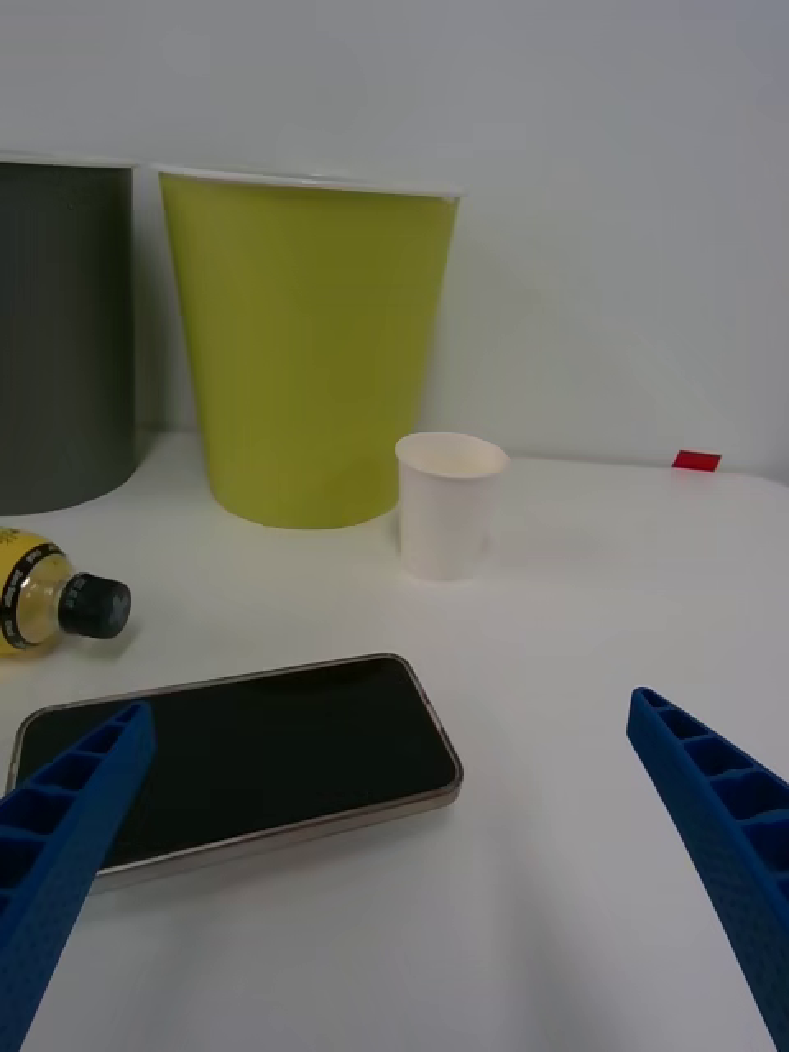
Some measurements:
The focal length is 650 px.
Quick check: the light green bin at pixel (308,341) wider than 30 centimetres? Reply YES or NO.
NO.
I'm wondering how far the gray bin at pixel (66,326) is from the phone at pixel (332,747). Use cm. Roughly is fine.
Approx. 33 centimetres.
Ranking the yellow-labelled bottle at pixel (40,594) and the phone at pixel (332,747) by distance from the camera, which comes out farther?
The yellow-labelled bottle.
